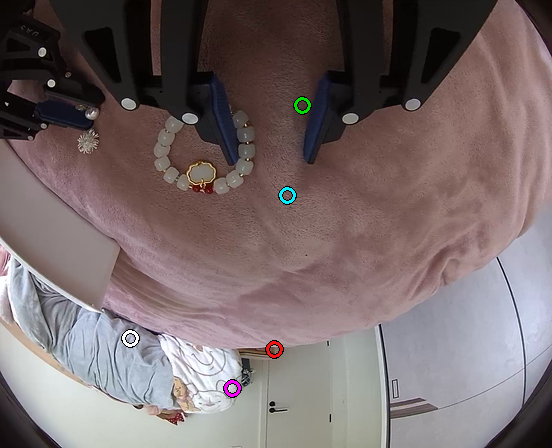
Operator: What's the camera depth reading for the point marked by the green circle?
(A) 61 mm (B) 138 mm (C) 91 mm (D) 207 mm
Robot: C
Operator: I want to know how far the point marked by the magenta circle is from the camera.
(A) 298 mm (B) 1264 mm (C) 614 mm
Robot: C
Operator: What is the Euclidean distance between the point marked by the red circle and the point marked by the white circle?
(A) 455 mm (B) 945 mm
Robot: B
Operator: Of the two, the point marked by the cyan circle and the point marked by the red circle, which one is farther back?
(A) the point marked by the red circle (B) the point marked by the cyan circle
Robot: A
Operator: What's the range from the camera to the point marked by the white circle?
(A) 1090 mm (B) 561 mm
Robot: B
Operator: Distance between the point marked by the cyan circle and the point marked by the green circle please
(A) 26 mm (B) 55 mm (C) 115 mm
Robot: B
